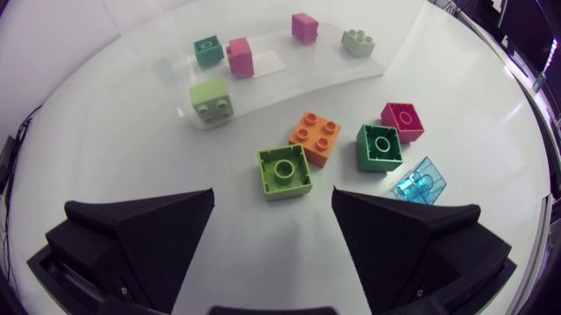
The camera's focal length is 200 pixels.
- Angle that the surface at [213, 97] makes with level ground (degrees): 85
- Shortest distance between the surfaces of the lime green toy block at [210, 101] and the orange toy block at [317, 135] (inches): 2
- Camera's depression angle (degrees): 65
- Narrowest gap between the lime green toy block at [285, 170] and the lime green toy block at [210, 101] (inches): 2
